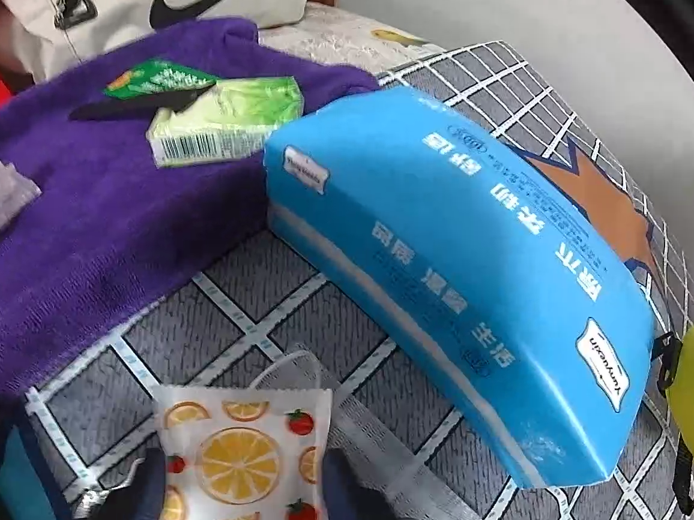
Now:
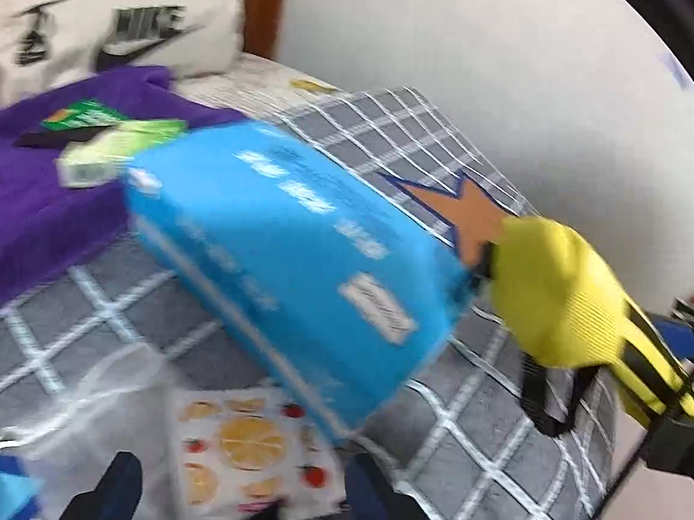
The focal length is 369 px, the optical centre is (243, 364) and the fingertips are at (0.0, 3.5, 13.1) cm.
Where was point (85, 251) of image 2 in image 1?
[210, 253]
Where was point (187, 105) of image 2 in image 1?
[287, 60]
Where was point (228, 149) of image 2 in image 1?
[405, 130]
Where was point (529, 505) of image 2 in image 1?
out of view
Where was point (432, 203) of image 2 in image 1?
[559, 181]
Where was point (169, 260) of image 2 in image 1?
[321, 260]
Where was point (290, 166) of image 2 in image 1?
[481, 158]
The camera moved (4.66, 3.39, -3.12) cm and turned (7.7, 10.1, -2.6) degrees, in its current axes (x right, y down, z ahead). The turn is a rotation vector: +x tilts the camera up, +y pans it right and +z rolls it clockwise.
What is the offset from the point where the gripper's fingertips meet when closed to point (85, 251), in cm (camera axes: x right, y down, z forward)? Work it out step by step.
Same point in image 1: (210, 253)
Lens distortion: too large to triangulate
Estimated depth ~ 17.9 cm
Right of the camera ~ -8.5 cm
Down from the camera ~ -6.1 cm
From the fingertips = (right, down, depth) - fingertips = (-8.5, -6.1, 17.9) - (0.0, 3.5, 13.1) = (-8.5, -9.6, 4.8) cm
Between the fingers? no
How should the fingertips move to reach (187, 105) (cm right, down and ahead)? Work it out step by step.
Same point in image 1: (287, 60)
Lens distortion: too large to triangulate
Estimated depth ~ 22.0 cm
Right of the camera ~ -4.2 cm
Down from the camera ~ -19.0 cm
From the fingertips = (right, down, depth) - fingertips = (-4.2, -19.0, 22.0) - (0.0, 3.5, 13.1) = (-4.2, -22.5, 8.9) cm
Between the fingers? no
